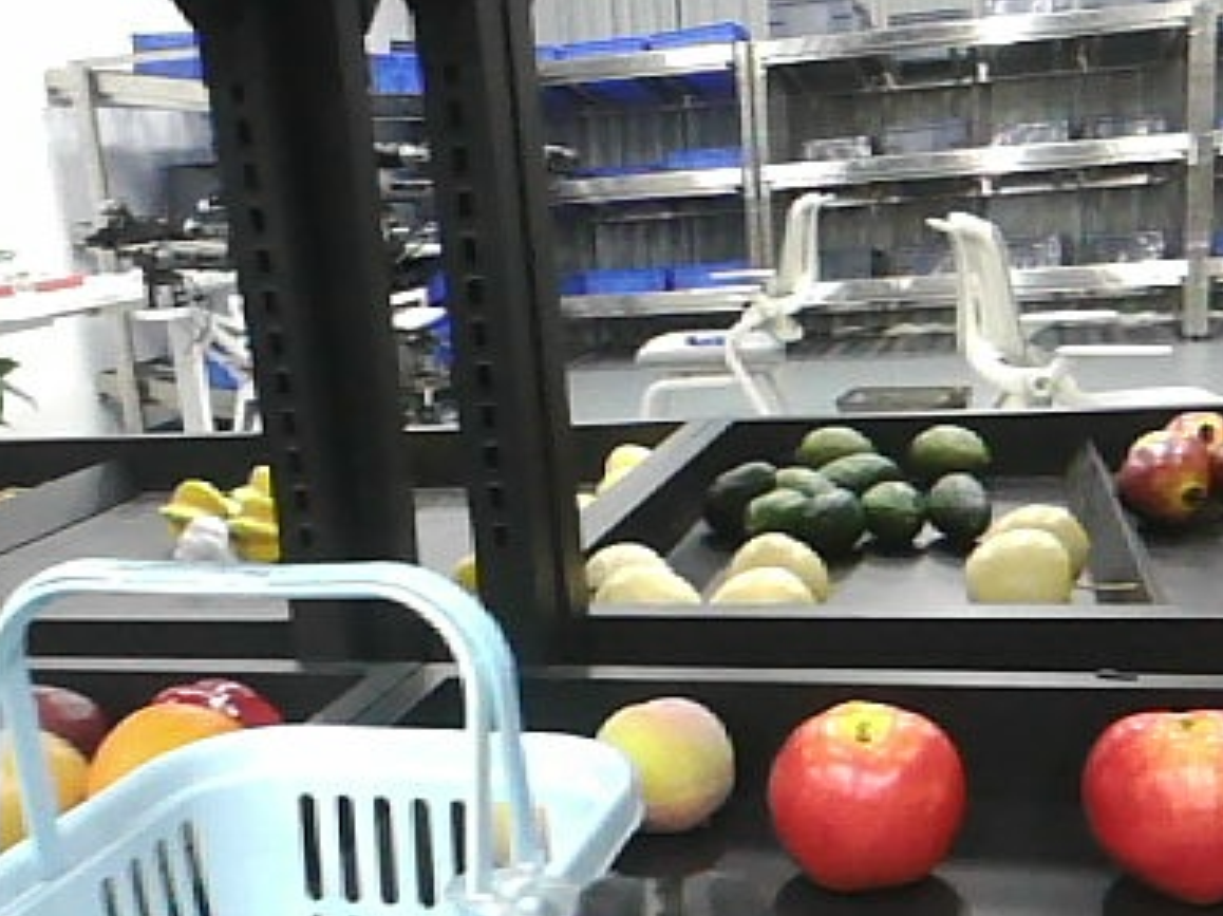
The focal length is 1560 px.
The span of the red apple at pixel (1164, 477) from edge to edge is 7.7cm.
